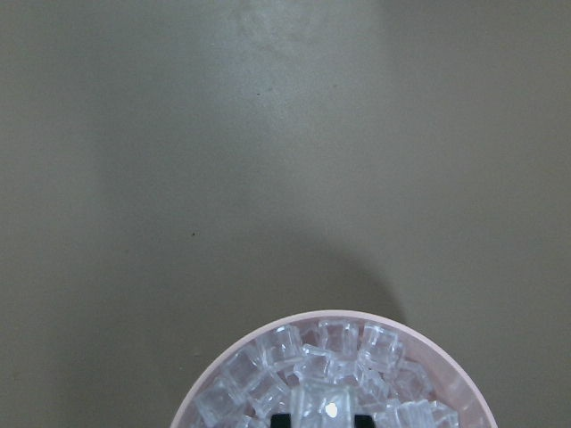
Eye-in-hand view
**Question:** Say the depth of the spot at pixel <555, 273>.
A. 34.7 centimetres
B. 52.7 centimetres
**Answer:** A.

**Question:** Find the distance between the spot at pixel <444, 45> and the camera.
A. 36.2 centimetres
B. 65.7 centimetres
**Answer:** A.

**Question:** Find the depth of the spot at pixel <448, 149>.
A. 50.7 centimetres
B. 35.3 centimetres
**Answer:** B.

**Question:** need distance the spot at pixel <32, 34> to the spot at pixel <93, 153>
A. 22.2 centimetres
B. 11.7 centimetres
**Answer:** B.

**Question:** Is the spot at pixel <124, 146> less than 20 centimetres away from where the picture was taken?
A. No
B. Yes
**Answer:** A.

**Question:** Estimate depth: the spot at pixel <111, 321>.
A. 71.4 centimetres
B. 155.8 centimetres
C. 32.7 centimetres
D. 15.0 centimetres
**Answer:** C.

